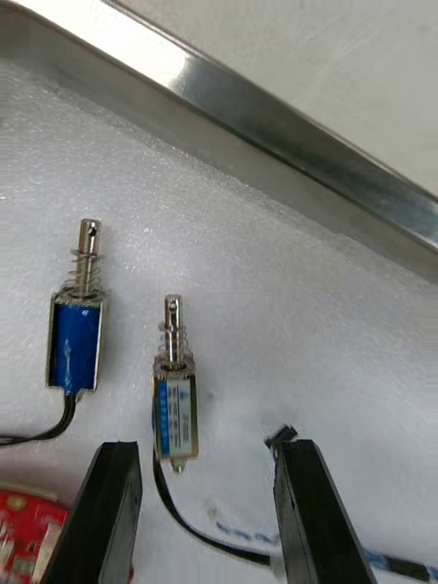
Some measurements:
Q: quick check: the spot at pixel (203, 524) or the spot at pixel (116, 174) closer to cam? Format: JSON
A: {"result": "spot at pixel (116, 174)"}
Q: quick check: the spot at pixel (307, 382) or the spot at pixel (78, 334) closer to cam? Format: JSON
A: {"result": "spot at pixel (78, 334)"}
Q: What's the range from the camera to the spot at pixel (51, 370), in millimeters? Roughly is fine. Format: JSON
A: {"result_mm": 107}
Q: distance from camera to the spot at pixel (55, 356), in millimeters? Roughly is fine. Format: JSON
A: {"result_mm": 106}
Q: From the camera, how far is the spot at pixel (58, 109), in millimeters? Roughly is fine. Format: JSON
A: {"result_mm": 102}
